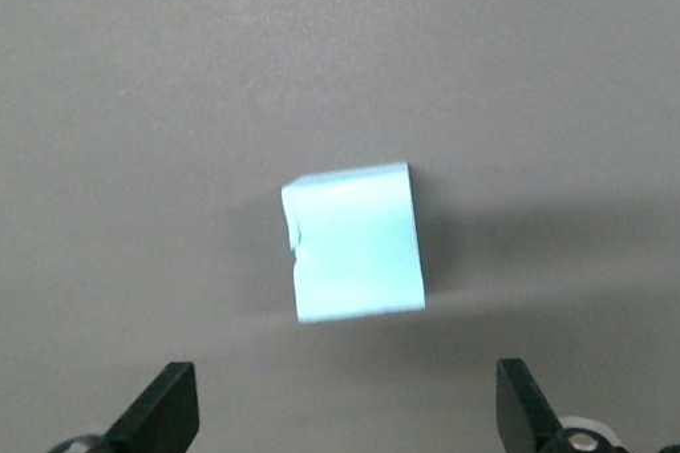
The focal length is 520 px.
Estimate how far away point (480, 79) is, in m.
0.28
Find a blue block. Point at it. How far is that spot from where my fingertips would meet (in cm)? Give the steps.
Where the fingertips would meet: at (349, 394), depth ≈ 16.4 cm
Blue block: at (352, 219), depth ≈ 24.3 cm
Forward = object depth - fingertip depth = 24.3 - 16.4 = 7.9 cm
Right of the fingertips ≈ -0.3 cm
Down from the fingertips ≈ -5.3 cm
Straight-line distance = √(forward² + right² + down²) = √(7.9² + (-0.3)² + (-5.3)²) = 9.5 cm
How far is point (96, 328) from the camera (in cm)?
30.3
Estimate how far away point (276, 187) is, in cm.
28.8
